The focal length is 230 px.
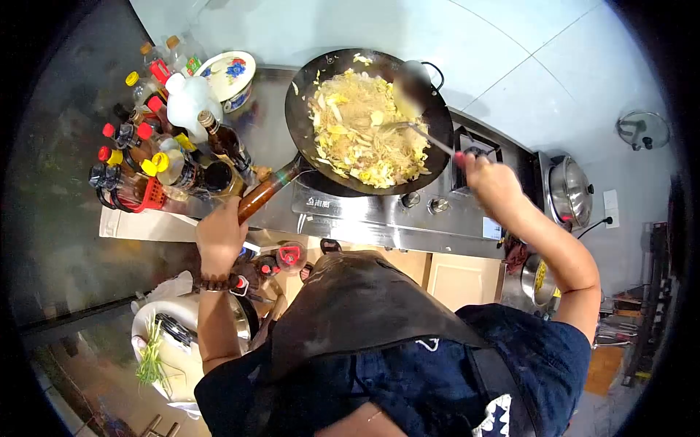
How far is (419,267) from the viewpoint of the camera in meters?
1.42

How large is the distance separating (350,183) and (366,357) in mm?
334

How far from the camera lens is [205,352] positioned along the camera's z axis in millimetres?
271

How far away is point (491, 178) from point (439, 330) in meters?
0.20

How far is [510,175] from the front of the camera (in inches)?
8.89

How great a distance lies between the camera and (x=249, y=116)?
59.6 centimetres

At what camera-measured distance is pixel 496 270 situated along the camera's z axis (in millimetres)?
704

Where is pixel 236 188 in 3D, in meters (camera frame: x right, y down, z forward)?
(-0.248, -0.083, 0.474)

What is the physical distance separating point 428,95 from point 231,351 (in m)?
0.70

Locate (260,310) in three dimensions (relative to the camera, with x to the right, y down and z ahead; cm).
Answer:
(-45.8, 47.9, 112.5)

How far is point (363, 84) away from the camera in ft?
1.56

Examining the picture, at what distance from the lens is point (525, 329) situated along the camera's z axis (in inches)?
7.02

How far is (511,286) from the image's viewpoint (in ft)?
2.15

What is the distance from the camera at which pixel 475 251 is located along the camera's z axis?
66.0 cm

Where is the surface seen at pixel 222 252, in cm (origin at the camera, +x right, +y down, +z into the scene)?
(-17.6, 4.1, 29.3)
